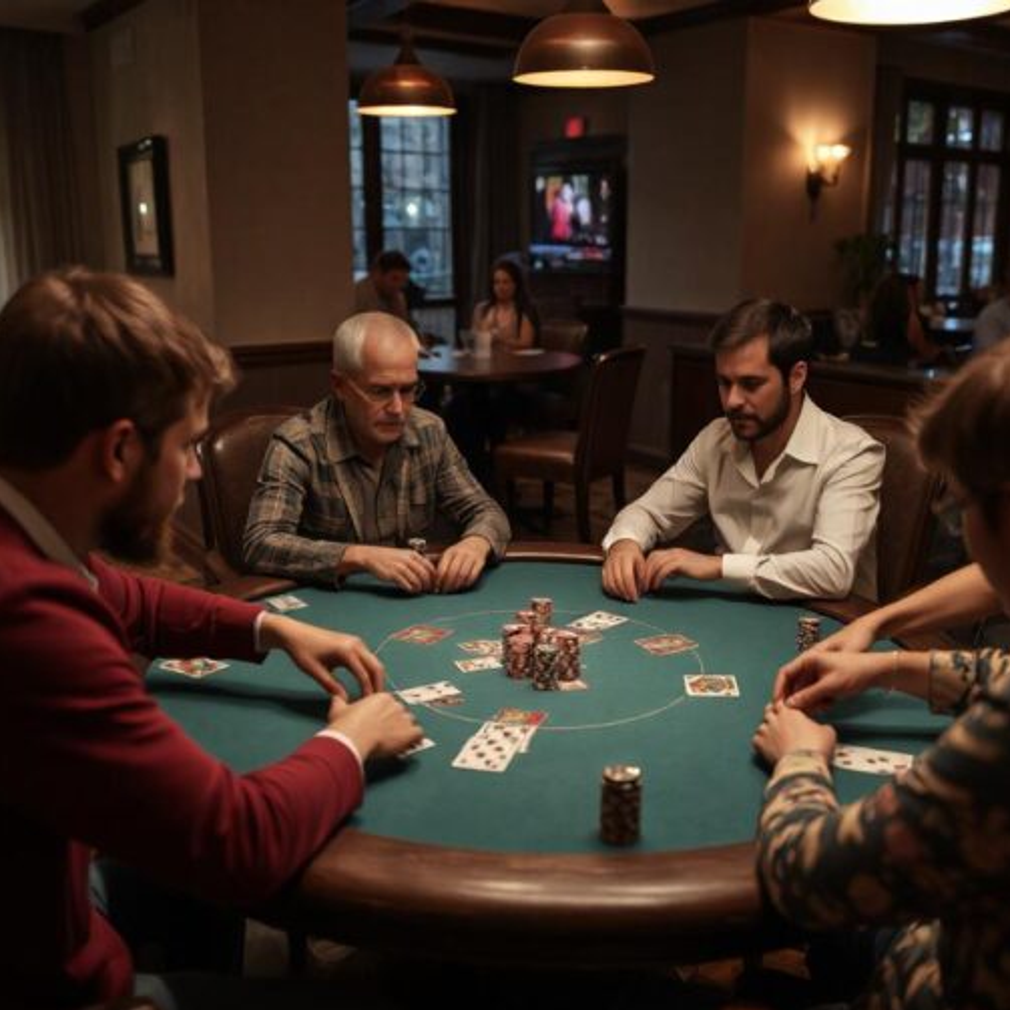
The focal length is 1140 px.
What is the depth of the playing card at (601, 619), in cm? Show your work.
Edges: (571, 622), (627, 620)
Real size ≈ 10.1 cm
Apparent size = √((627 − 571)² + (622 − 620)²) = 56 px
Distance from the camera = focal length × real size ÷ apparent size = 1140 × 10.1 ÷ 56 = 205.6 cm
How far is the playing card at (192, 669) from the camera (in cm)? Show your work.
Edges: (157, 667), (227, 667)
Real size ≈ 10.9 cm
Apparent size = 227 − 157 = 70 px
Distance from the camera = focal length × real size ÷ apparent size = 1140 × 10.9 ÷ 70 = 177.5 cm
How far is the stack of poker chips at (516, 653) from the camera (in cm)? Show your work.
Edges: (519, 622), (517, 679)
Real size ≈ 8.7 cm
Apparent size = √((519 − 517)² + (679 − 622)²) = 57 px
Distance from the camera = focal length × real size ÷ apparent size = 1140 × 8.7 ÷ 57 = 174.0 cm
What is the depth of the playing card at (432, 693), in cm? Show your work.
Edges: (398, 696), (461, 691)
Real size ≈ 9.2 cm
Apparent size = √((461 − 398)² + (696 − 691)²) = 63 px
Distance from the camera = focal length × real size ÷ apparent size = 1140 × 9.2 ÷ 63 = 166.5 cm
